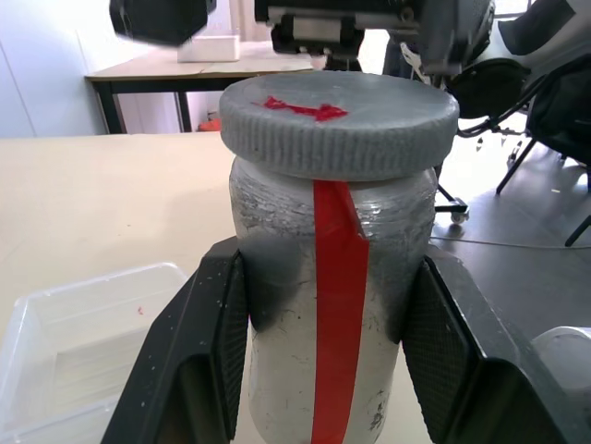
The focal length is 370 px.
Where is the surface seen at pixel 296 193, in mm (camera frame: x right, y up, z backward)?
(0, 5, -65)

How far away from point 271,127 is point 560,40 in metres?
0.33

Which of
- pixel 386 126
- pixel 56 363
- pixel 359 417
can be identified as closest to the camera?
pixel 386 126

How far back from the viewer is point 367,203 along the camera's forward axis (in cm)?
6.5

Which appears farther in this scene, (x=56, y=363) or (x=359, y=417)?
(x=56, y=363)

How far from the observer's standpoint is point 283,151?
62mm

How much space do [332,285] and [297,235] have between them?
12mm

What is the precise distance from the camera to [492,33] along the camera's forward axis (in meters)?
0.30

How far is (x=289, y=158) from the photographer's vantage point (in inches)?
2.43

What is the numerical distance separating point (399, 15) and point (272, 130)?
8.5cm

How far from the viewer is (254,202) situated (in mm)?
70

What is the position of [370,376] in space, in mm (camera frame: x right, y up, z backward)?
(18, -36, -85)

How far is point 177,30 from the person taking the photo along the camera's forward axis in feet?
0.38

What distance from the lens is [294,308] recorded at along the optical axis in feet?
0.25

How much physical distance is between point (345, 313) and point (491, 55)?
31.4cm

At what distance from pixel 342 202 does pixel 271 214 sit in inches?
0.54

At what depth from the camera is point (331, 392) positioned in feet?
0.28

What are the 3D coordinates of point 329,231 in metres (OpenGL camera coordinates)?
(0.006, -0.002, -0.065)

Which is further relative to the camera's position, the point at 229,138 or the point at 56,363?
the point at 56,363

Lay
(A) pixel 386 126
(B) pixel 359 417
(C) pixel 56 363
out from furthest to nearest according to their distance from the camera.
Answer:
(C) pixel 56 363, (B) pixel 359 417, (A) pixel 386 126

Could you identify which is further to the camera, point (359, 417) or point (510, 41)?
point (510, 41)

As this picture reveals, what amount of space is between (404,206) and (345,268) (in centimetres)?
1.6

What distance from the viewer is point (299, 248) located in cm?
6.8
